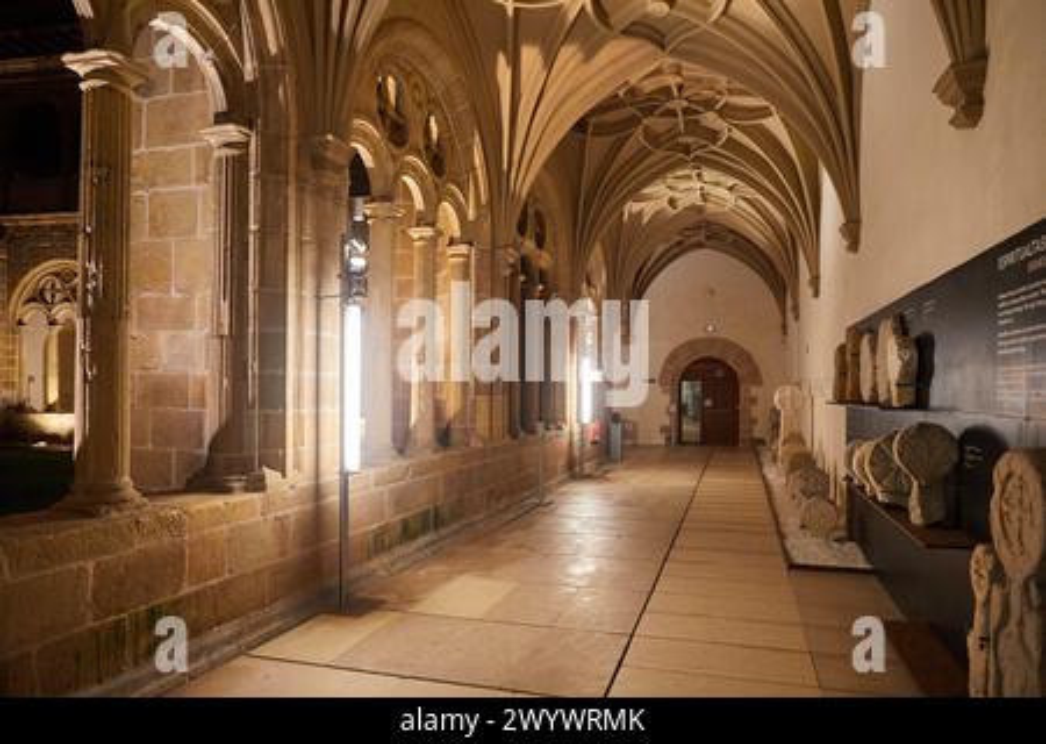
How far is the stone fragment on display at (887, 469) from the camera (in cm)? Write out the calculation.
Edge pixels: (880, 436), (897, 507)
Physical size ~ 36.9 cm
Size in pixels = sqrt((897 - 880)**2 + (507 - 436)**2) = 73 px
Focal length ~ 690 px
Distance from the camera = focal length * physical size / size in pixels = 690 * 36.9 / 73 = 348.8 cm
